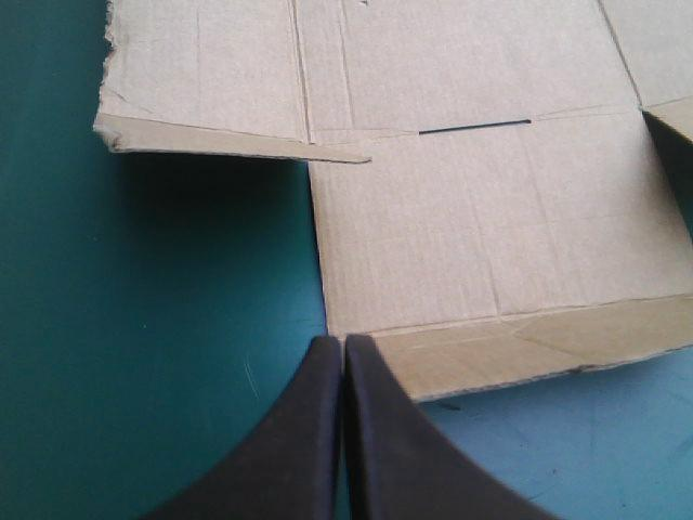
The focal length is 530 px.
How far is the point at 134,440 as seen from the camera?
0.712 feet

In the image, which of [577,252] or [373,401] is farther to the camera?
[577,252]

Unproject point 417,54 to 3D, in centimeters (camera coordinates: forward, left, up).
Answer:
(30.5, -4.3, 10.1)

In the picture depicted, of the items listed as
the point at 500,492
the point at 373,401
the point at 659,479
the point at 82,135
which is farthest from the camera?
the point at 82,135

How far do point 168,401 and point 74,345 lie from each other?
49mm

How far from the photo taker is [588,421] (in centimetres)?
22.4

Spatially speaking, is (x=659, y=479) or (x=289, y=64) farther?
(x=289, y=64)

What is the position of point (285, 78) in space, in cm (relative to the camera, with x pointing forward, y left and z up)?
(28.9, 3.1, 8.3)

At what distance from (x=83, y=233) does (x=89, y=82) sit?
87 millimetres

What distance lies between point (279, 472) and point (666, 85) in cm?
31.4

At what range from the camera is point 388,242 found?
0.255 metres

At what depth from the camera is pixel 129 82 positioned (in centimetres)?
27.0

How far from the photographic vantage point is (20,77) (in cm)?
28.6

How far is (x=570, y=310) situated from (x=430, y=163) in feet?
0.320

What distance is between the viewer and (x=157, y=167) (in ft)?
0.871

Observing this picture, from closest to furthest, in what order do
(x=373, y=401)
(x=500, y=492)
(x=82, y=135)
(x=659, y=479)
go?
(x=500, y=492)
(x=373, y=401)
(x=659, y=479)
(x=82, y=135)

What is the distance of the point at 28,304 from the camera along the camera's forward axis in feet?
0.781

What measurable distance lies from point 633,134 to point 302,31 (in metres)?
0.188

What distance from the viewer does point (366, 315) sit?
0.789ft

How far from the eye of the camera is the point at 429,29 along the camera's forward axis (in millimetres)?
312

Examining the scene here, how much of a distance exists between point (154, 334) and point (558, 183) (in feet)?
0.676

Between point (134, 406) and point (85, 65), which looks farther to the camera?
point (85, 65)

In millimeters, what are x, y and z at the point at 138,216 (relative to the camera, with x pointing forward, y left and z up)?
(255, 97, 8)
